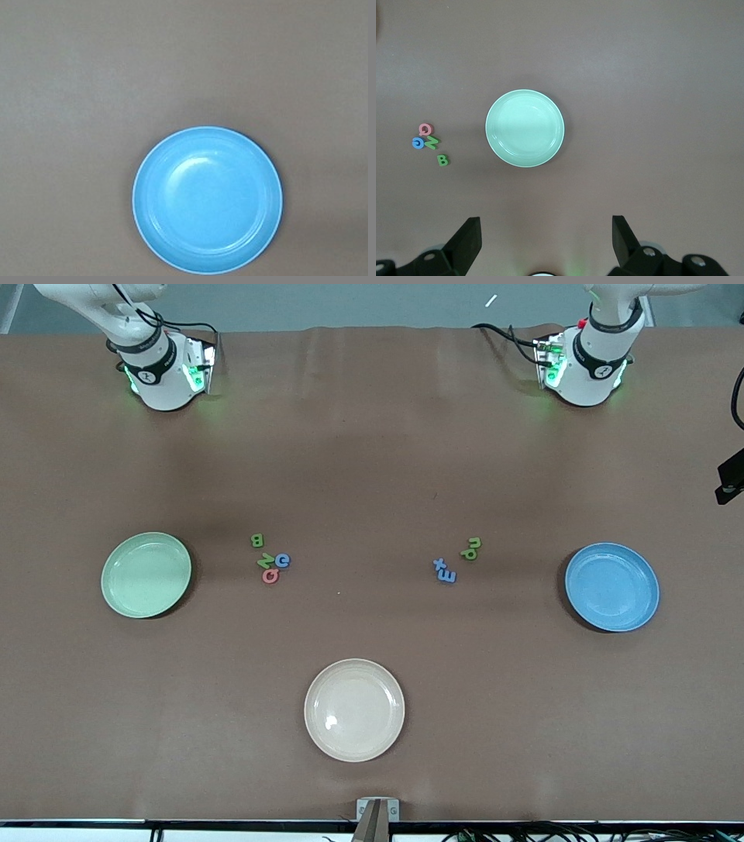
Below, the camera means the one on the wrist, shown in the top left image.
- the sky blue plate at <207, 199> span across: 20.1cm.
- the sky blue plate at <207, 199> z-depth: 62.2cm.
